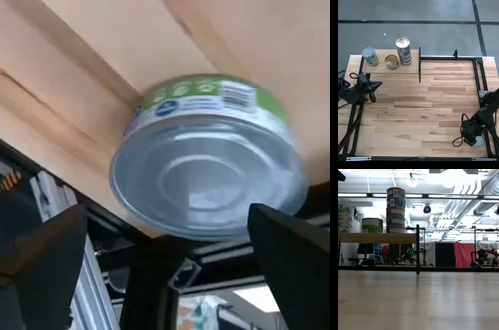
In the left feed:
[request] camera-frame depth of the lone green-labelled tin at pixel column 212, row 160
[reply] ~5.0 inches
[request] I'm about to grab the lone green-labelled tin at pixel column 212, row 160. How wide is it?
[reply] ~3.2 inches
